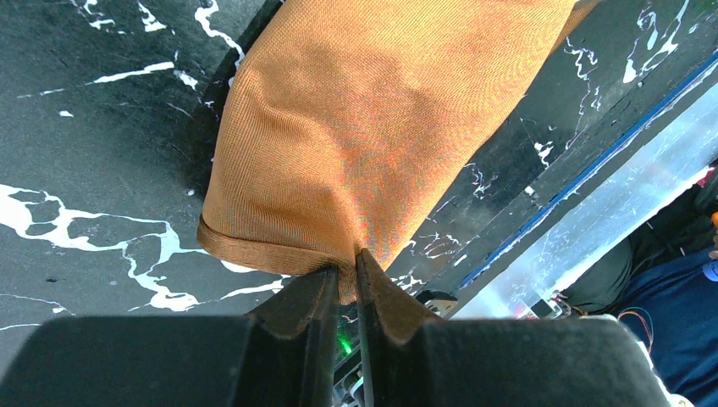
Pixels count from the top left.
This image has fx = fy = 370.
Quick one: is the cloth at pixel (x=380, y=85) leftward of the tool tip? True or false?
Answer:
false
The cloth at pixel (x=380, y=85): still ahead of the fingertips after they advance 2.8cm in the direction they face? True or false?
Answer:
false
